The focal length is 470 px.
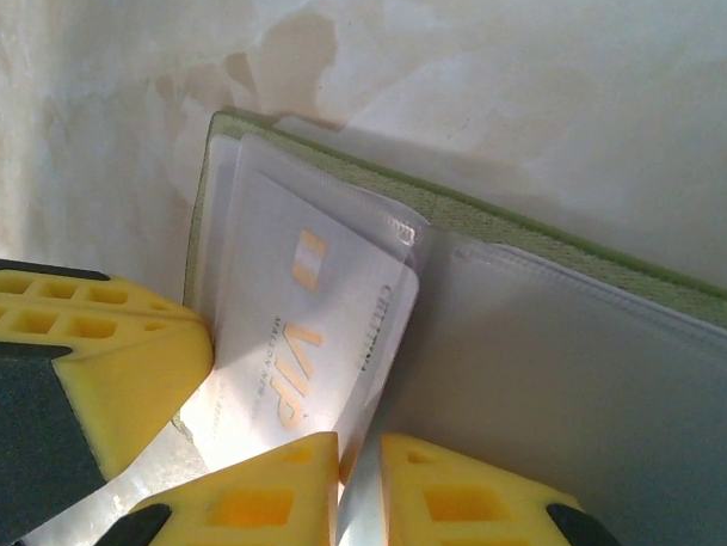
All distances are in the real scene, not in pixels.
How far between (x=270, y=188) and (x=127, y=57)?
9.5cm

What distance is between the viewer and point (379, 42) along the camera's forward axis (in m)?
0.097

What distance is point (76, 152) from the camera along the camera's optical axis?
0.190 meters

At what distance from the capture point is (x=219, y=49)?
12.8cm

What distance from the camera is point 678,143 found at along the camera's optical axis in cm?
6.8

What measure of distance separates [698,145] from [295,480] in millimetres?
76

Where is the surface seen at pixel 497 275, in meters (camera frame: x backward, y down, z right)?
(-0.084, 0.000, 0.024)

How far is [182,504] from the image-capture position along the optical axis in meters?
0.063

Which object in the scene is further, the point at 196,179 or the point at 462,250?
the point at 196,179

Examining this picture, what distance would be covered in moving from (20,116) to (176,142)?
0.452 feet

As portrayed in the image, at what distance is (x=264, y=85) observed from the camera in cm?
11.9

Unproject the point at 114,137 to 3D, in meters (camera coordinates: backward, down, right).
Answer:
(-0.170, -0.049, -0.091)

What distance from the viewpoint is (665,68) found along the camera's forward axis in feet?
0.223

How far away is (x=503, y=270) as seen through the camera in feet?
0.273

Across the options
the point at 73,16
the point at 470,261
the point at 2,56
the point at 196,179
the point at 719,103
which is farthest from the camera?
the point at 2,56

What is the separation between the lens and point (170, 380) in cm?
11.9

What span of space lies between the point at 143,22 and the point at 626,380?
6.59 inches

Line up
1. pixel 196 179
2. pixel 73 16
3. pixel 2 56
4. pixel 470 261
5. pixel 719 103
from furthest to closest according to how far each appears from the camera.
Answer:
pixel 2 56 → pixel 73 16 → pixel 196 179 → pixel 470 261 → pixel 719 103

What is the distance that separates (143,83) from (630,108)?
14.5 centimetres

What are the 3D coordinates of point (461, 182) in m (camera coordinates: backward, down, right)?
(-0.089, -0.017, 0.018)

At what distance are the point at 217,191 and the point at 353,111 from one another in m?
0.047

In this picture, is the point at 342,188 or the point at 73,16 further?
the point at 73,16

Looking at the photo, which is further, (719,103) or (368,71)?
(368,71)
